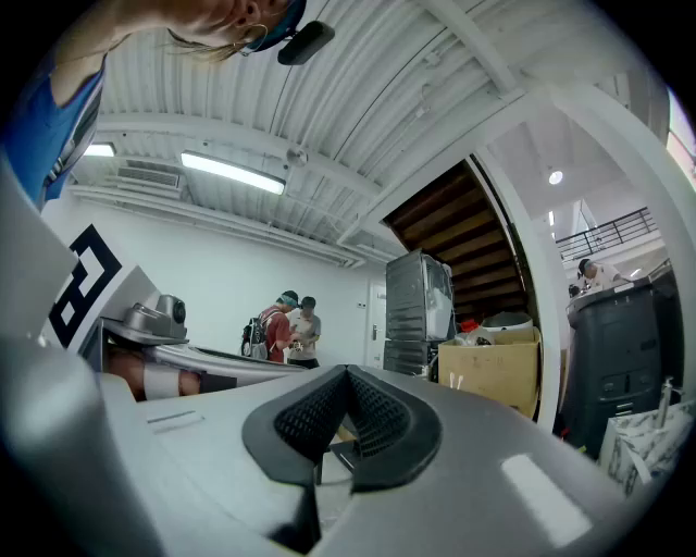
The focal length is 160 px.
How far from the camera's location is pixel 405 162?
1.512 meters

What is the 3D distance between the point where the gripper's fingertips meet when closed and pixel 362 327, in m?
3.260

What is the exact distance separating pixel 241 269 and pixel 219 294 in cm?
53.1

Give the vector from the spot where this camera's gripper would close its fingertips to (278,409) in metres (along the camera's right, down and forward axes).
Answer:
(-0.020, -0.003, -0.055)

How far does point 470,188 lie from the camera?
1459 mm

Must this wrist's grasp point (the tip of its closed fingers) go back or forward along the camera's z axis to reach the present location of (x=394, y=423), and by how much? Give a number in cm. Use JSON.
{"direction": "back", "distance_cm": 4.8}

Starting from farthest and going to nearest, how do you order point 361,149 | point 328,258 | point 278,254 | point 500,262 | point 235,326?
point 328,258 → point 278,254 → point 235,326 → point 500,262 → point 361,149

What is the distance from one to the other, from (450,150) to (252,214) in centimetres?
286.6

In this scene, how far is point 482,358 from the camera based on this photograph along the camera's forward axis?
2.038ft

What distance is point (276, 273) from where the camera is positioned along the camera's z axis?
2646 millimetres

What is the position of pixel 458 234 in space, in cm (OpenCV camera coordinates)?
(138.1, -59.2, 179.1)

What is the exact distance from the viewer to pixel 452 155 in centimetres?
112.7

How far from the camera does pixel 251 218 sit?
8.217 feet

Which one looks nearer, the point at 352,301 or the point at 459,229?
the point at 459,229

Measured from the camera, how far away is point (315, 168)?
1.498m

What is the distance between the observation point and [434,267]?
1.520m

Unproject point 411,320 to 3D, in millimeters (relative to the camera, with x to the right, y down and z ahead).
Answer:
(573, 352, 1407)

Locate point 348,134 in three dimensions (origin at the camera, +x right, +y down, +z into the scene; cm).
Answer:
(0.3, -144.4, 129.0)

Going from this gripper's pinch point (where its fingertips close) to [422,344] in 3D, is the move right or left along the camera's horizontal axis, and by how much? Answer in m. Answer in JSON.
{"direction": "right", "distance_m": 0.623}

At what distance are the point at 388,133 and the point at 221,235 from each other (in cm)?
280.1

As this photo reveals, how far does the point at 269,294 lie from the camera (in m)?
2.513

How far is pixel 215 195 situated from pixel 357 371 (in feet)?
10.072

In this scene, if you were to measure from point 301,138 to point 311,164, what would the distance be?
0.316 metres

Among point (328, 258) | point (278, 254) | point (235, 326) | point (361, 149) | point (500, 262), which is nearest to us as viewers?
point (361, 149)

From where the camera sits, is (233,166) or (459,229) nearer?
(233,166)

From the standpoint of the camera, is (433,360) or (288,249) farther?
(288,249)

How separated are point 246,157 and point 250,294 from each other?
6.303 feet
